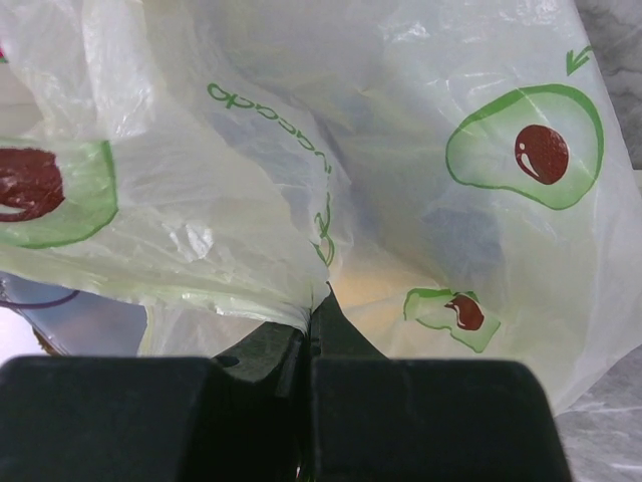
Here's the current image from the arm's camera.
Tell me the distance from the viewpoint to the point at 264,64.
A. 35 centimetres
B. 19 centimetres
B.
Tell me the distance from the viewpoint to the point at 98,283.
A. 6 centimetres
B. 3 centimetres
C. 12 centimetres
C.
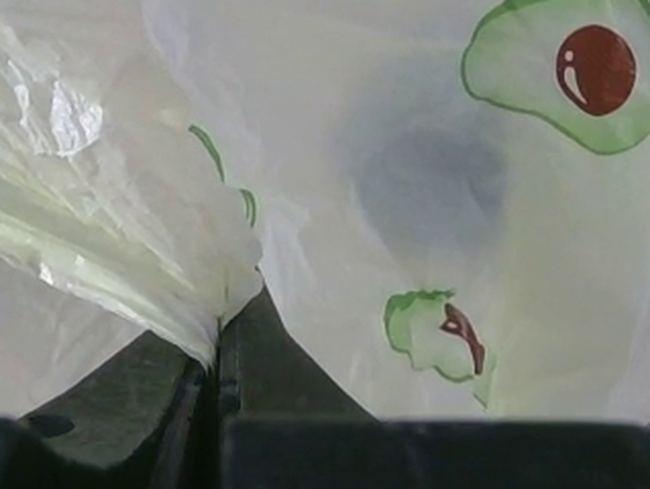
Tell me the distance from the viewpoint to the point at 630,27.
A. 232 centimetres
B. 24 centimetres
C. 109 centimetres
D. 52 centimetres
B.
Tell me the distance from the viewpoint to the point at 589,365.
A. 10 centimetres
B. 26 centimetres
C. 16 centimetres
B.
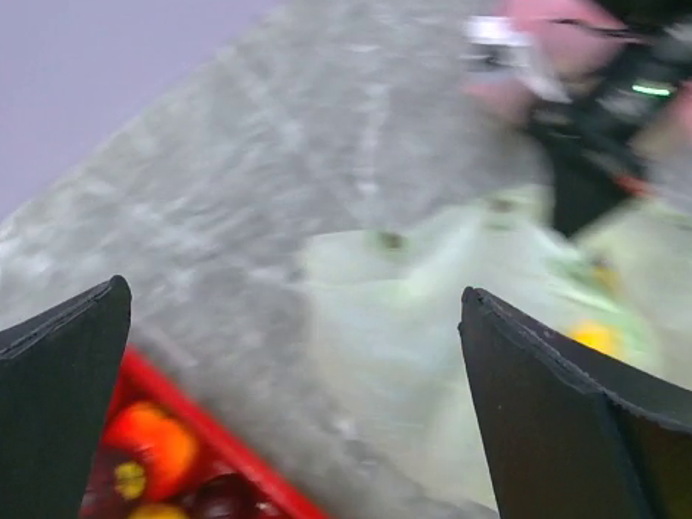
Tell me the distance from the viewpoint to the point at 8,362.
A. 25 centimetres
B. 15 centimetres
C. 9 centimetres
C.
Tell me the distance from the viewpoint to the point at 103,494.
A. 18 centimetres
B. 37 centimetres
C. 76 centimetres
B.
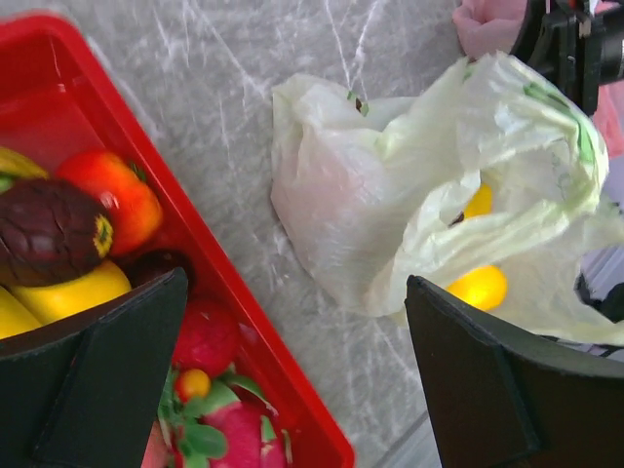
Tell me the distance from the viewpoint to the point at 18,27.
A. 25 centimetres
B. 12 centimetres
A.
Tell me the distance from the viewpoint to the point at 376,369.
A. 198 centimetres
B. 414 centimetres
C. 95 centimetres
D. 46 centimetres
D.
